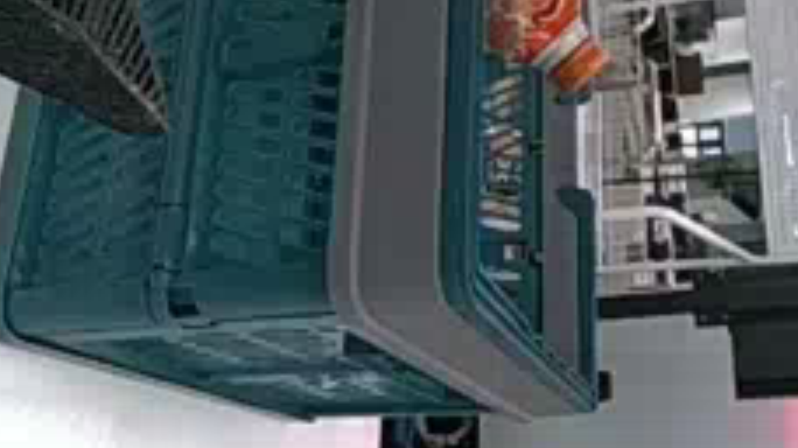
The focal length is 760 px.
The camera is 323 millimeters above the table.
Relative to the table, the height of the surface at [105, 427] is 0 millimeters.
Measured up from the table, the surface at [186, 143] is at 110 millimeters.
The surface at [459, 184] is 241 millimeters above the table.
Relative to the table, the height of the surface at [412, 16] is 219 millimeters.
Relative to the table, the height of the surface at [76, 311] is 58 millimeters.
